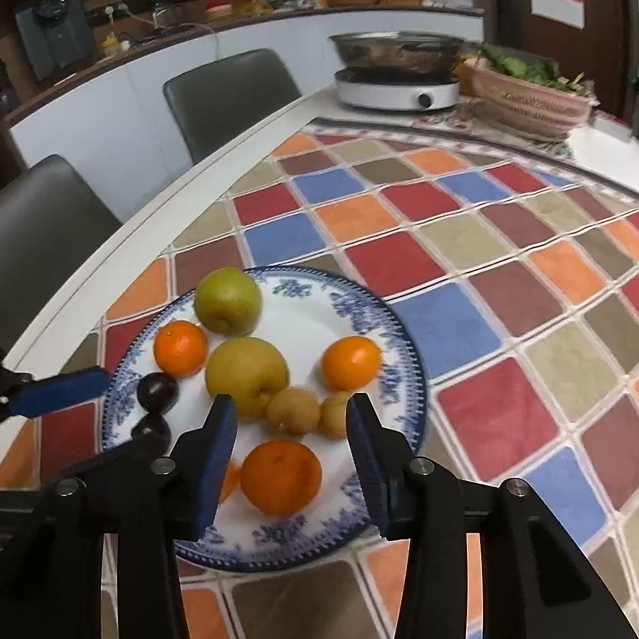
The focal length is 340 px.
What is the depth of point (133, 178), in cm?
85.9
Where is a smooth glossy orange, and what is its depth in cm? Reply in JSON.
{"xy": [178, 344], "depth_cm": 20.9}
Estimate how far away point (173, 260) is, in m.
0.323
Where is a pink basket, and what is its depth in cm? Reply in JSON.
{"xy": [532, 108], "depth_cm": 33.5}
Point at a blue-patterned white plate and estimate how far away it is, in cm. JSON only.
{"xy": [308, 307], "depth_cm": 24.1}
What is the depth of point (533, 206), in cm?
28.5
